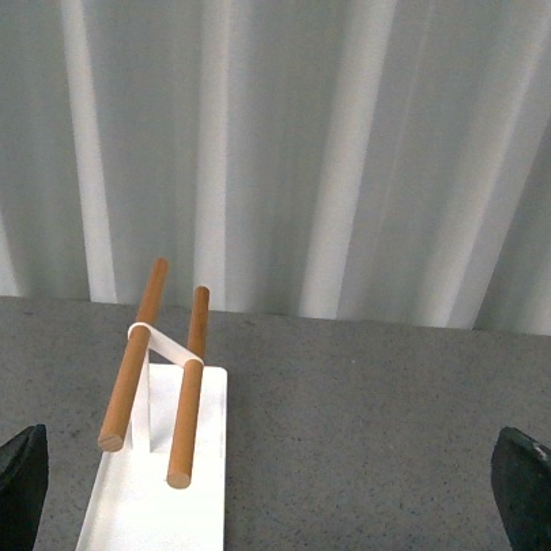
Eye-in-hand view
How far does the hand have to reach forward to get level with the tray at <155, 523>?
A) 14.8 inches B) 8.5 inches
B)
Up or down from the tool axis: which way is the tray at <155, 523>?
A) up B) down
B)
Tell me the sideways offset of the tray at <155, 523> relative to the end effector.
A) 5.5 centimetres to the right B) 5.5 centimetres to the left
B)
